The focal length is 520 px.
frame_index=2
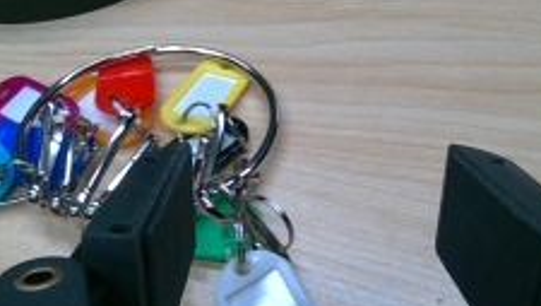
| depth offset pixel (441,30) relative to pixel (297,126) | 3.0 centimeters |
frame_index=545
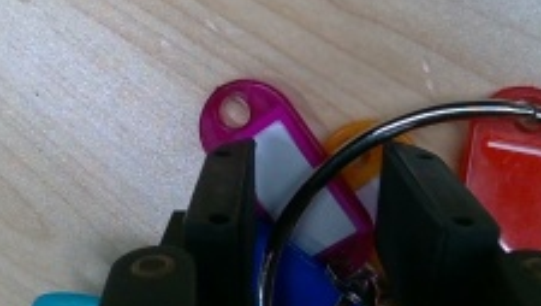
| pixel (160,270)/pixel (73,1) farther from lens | pixel (73,1) |
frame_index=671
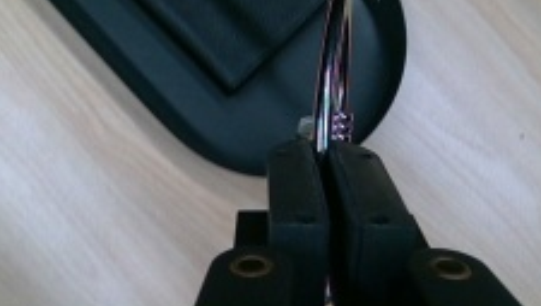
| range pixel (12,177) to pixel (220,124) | 12.8 centimeters |
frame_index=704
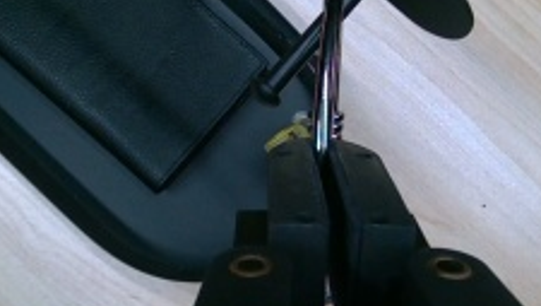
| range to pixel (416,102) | 30.4 centimeters |
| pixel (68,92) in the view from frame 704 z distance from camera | 28.7 centimeters |
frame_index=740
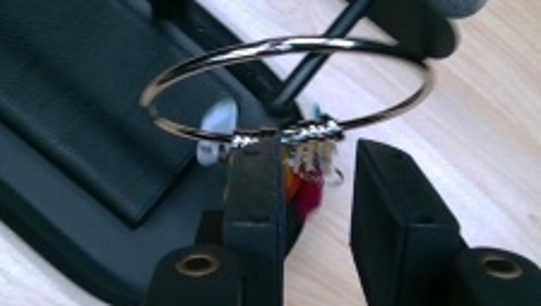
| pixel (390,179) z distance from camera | 9.1 centimeters |
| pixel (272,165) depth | 9.7 centimeters |
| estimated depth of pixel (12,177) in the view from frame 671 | 31.5 centimeters |
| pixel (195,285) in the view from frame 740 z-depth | 6.8 centimeters |
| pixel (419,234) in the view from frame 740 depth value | 7.7 centimeters |
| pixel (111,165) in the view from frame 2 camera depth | 17.1 centimeters |
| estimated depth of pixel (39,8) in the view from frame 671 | 31.9 centimeters |
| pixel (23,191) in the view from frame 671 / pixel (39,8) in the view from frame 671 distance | 11.1 centimeters |
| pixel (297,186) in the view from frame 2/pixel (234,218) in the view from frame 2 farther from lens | pixel (297,186) in the view from frame 2 |
